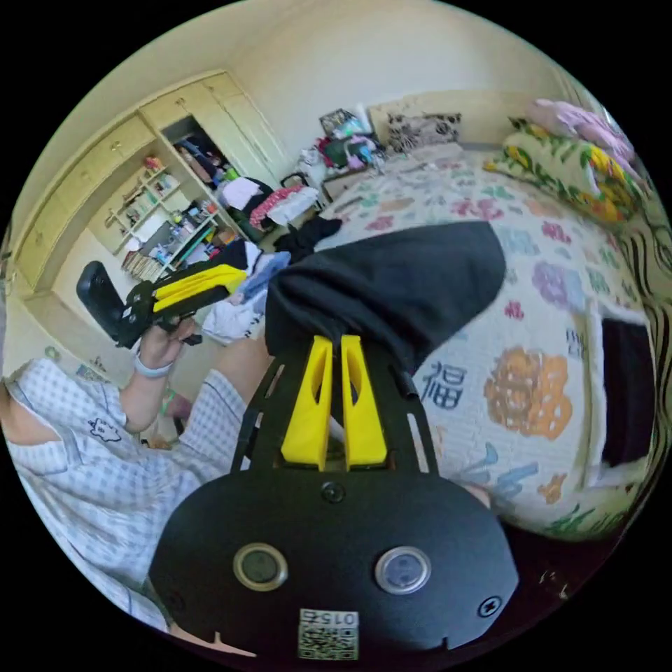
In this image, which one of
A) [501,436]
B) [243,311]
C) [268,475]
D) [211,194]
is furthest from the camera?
[211,194]

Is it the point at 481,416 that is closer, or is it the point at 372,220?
the point at 481,416

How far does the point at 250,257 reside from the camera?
675 millimetres

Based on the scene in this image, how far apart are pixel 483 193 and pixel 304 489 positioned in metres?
1.046

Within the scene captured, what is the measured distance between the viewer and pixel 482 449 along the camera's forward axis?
0.230 meters

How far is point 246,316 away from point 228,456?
49.9cm

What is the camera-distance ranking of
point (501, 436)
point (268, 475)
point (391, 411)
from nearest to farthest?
point (268, 475) → point (391, 411) → point (501, 436)

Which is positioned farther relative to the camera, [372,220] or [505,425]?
[372,220]

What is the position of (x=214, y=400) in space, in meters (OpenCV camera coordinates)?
(-0.279, 0.133, 0.385)

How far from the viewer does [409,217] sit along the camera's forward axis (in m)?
0.643

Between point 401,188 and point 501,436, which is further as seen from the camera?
point 401,188

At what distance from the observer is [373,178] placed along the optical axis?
3.777 ft

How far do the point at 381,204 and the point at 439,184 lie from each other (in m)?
0.341

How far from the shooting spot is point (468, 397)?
28.3cm

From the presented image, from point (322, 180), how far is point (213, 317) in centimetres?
198.6

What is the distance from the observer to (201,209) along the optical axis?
69.36 inches

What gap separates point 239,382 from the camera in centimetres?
44.2

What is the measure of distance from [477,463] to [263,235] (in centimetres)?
305.6

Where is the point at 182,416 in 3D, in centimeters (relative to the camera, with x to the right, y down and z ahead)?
(-150.1, 72.5, 147.4)

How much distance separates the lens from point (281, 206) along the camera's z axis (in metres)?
1.357

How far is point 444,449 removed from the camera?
0.261 metres

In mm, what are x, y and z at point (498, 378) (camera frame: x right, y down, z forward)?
(281, 63, 270)

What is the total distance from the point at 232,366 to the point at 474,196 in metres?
1.069
